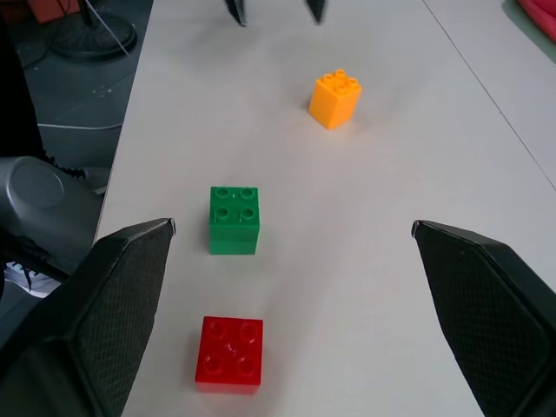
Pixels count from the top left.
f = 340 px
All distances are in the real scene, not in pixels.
Please determine how far apart the spot at pixel <332, 112> and the spot at pixel <166, 252> are. Roughly is fine. Spell it out.

Twenty-four centimetres.

Estimate how far from the lens the spot at pixel <190, 262> is. Roughly is fine. Spell it out.

Twenty-three centimetres.

Looking at this photo, what's the depth of the spot at pixel <494, 91>? Roughly is fine. Spell it out.

Thirty-nine centimetres.

In this picture, how far from the camera is the spot at pixel <332, 112>? Roughly is fine. Spell it out.

Thirty centimetres.

How far away from the viewer does the spot at pixel <514, 399> sit? Roughly is fine. Spell it out.

Six centimetres.

From where this photo was taken, how far away is the spot at pixel <166, 252>? Roughly is fine. Spell it out.

Ten centimetres.

Distance of the spot at pixel <478, 360> from the lens? Roughly is fine. Spell it out.

Seven centimetres.

